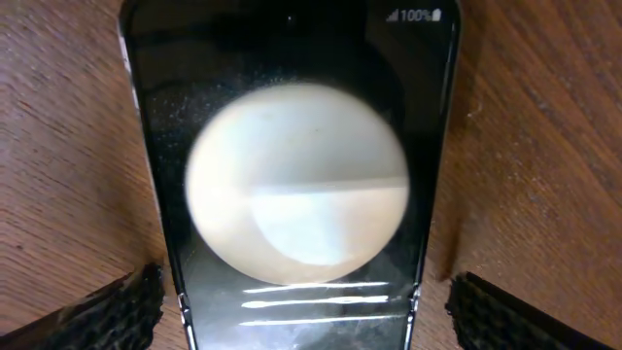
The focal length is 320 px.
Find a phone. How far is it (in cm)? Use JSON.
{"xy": [210, 49], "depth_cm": 6.7}
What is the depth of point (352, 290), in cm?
9.3
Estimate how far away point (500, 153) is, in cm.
8.6
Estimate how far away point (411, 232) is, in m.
0.088
